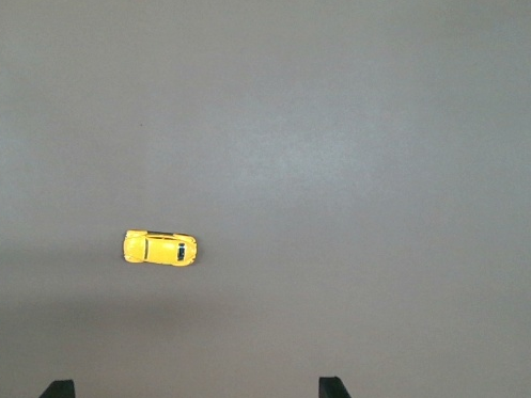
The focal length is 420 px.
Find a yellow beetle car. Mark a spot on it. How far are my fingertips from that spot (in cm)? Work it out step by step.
Where the fingertips would meet: at (198, 384), depth ≈ 16.4 cm
Yellow beetle car: at (174, 249), depth ≈ 58.5 cm
Forward = object depth - fingertip depth = 58.5 - 16.4 = 42.1 cm
Right of the fingertips ≈ -6.2 cm
Down from the fingertips ≈ -3.9 cm
Total distance = sqrt(forward^2 + right^2 + down^2) = sqrt(42.1^2 + (-6.2)^2 + (-3.9)^2) = 42.7 cm
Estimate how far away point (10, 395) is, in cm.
63.8
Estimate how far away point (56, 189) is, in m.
0.608
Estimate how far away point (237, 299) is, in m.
0.623
